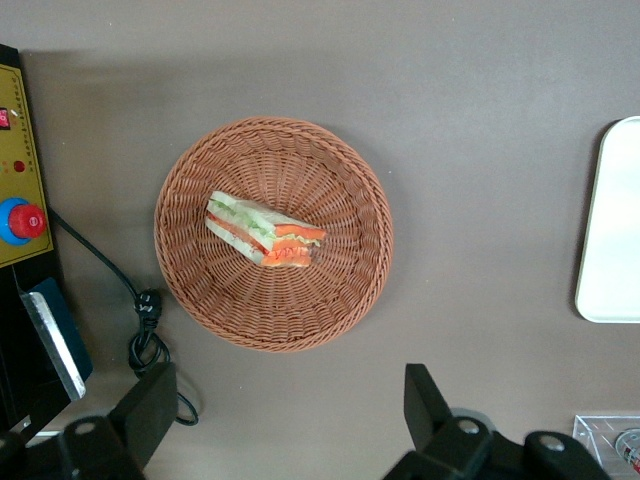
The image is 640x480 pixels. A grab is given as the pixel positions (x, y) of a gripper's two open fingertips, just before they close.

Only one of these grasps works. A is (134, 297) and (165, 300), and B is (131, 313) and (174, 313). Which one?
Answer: B

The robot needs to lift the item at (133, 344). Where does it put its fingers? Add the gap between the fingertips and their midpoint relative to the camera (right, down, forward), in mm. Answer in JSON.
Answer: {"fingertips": [[129, 327], [167, 330]], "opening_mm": 57, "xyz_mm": [-256, 122, 565]}

